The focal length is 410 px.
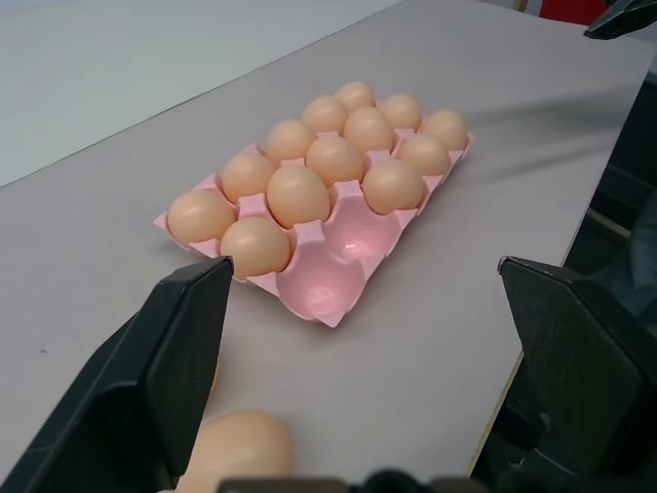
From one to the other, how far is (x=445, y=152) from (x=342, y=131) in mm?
81

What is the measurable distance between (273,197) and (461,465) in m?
0.176

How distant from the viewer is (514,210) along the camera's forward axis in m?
0.314

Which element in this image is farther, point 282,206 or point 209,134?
point 209,134

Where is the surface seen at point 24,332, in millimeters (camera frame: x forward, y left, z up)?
(222, 169, -46)

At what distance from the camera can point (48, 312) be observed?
231 mm

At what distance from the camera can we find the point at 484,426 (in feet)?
0.652

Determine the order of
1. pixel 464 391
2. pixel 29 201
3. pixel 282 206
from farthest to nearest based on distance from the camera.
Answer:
pixel 29 201 → pixel 282 206 → pixel 464 391

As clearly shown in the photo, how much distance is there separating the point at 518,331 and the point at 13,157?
1.318ft

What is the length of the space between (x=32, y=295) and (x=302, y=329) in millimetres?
163

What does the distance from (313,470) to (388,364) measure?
66 millimetres

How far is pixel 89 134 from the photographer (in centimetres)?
36.3

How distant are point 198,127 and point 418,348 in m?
0.283

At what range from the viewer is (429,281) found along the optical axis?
262 millimetres

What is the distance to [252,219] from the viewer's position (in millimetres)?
231

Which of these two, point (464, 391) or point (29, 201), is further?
point (29, 201)

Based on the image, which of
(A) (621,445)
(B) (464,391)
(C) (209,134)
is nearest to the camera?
(A) (621,445)

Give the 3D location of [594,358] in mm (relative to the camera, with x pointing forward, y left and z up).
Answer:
(68, -45, -19)

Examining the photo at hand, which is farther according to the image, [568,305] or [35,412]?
[35,412]

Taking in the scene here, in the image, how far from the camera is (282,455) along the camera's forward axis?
165 mm

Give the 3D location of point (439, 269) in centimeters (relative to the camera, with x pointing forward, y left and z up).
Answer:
(26.9, -7.4, -1.4)

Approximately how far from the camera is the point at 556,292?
0.262 feet

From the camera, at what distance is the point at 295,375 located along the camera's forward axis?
0.213 meters
